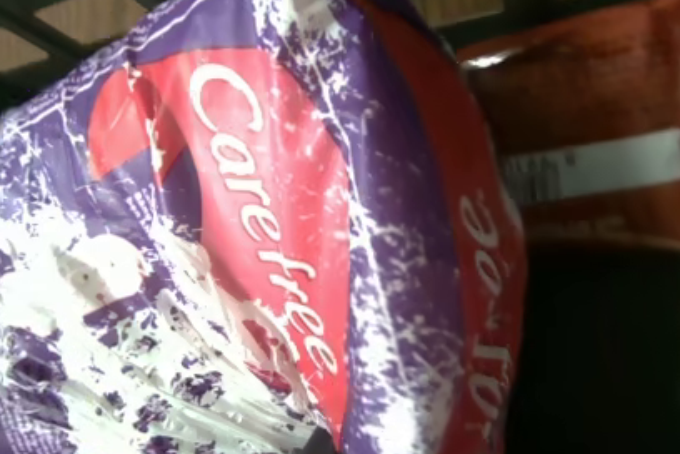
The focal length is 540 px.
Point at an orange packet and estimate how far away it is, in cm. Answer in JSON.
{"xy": [627, 144], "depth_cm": 9.8}
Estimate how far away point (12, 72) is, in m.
0.142
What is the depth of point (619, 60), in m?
0.097
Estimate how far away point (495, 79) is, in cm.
10.6
